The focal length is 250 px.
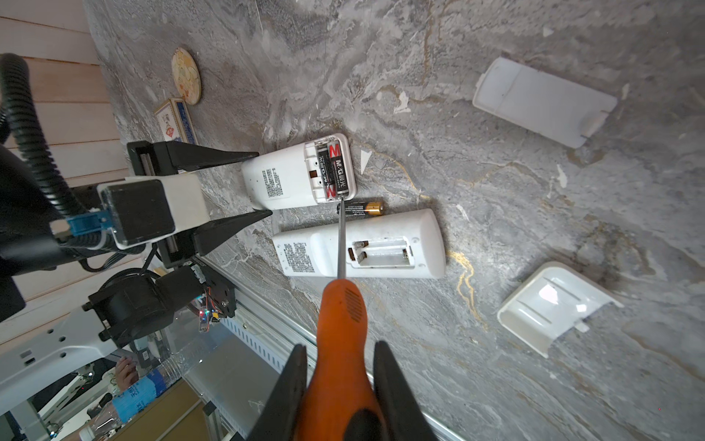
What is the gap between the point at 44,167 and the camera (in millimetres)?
123

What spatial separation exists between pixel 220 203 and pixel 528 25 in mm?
357

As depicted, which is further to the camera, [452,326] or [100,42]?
[100,42]

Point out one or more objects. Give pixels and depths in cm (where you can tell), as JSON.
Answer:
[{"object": "longer remote", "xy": [358, 244], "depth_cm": 21.4}, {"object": "screwdriver", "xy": [342, 305]}]

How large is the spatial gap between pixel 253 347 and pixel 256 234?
226 millimetres

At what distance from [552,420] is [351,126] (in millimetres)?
261

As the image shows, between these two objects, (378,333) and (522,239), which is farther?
(378,333)

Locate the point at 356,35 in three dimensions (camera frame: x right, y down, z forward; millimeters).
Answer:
(15, -124, 178)

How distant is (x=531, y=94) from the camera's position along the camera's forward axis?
133 mm

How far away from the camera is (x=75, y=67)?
0.47 metres

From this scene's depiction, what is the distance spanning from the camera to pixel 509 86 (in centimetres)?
13.7

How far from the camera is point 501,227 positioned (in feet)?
0.54

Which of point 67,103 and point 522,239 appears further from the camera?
point 67,103

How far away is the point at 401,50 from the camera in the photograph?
6.49 inches

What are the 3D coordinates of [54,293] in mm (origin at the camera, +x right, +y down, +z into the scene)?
(-618, 157, 539)

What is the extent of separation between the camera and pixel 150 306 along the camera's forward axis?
0.36m

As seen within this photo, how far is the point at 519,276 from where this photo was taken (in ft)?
0.55

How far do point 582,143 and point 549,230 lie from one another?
0.160 ft
